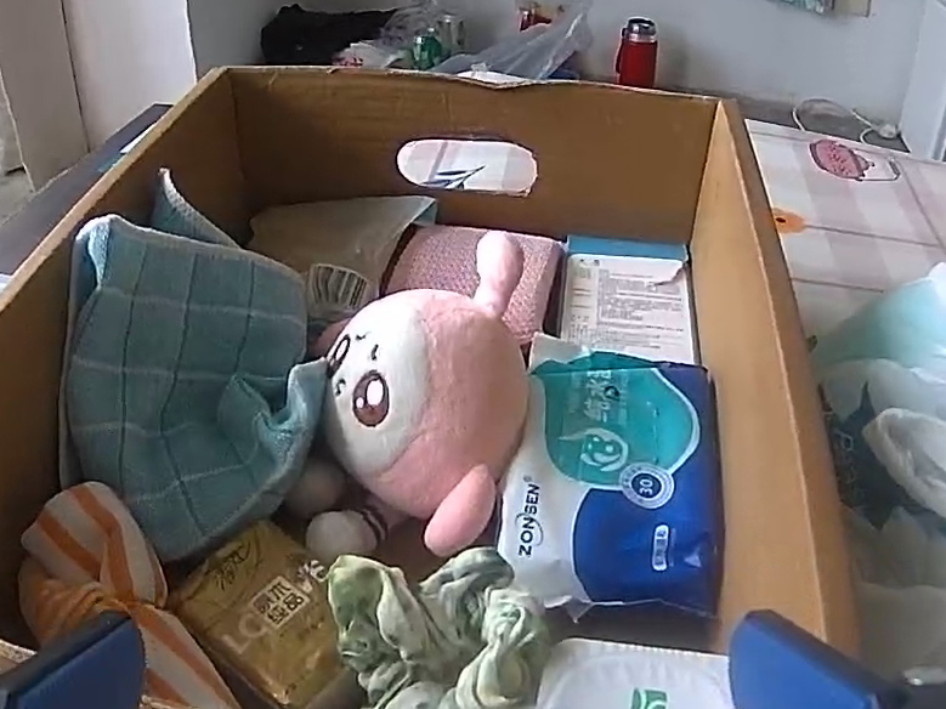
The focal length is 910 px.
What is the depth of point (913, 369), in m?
0.328
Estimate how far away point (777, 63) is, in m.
1.862
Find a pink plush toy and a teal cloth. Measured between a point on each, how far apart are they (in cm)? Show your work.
Pink plush toy: at (398, 393), depth ~ 33.6 cm
Teal cloth: at (175, 370), depth ~ 36.6 cm
Difference across the image ~ 9.5 cm
Depth difference = 36.6 - 33.6 = 3.0 cm
Distance = sqrt(difference across the image**2 + depth difference**2) = sqrt(9.5**2 + 3.0**2) = 10.0 cm
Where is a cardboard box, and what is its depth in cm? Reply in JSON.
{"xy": [774, 357], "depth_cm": 29.7}
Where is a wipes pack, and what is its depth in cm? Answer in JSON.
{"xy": [616, 492], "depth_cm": 33.2}
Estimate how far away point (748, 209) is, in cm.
36.4
